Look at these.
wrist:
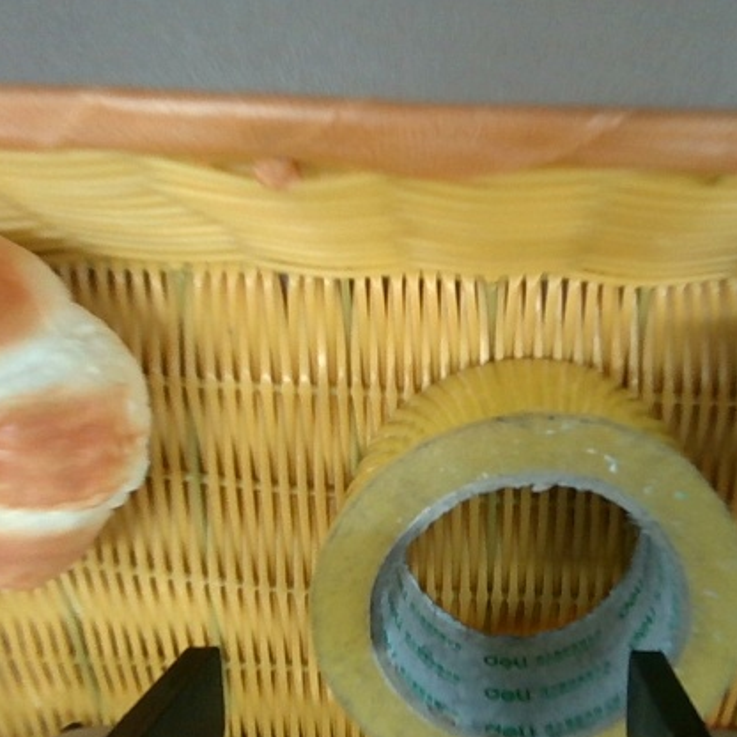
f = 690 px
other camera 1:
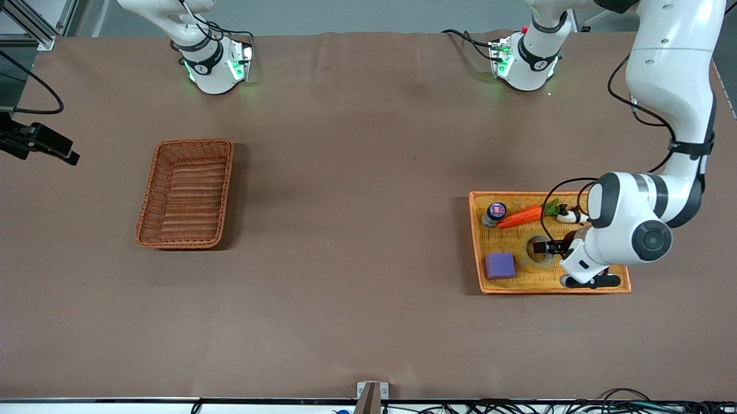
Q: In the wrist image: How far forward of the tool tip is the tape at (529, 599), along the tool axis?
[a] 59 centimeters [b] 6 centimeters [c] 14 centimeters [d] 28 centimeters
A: [b]
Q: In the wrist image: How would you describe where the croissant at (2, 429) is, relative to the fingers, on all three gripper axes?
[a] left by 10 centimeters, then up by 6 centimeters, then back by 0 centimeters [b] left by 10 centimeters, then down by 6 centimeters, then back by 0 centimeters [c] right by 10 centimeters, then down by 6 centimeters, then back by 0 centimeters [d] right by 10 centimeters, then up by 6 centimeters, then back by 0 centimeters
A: [a]
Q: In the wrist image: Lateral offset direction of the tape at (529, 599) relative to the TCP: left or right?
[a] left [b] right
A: [b]
